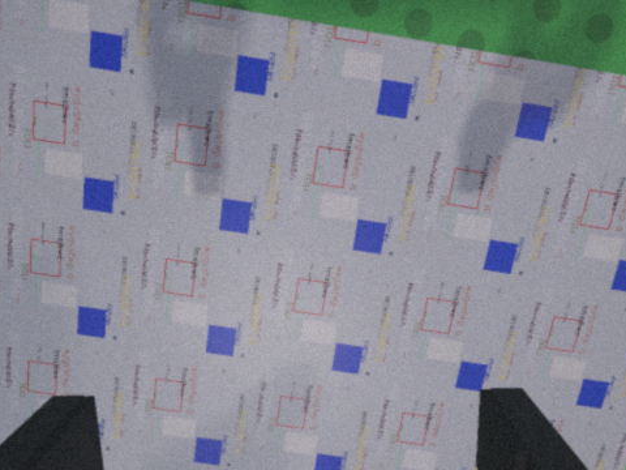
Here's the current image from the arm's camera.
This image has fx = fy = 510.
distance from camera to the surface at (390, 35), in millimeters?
190

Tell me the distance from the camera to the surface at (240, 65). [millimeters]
195

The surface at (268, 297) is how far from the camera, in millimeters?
216

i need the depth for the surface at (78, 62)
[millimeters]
197

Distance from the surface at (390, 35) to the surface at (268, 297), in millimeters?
115

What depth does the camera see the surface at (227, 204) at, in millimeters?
208

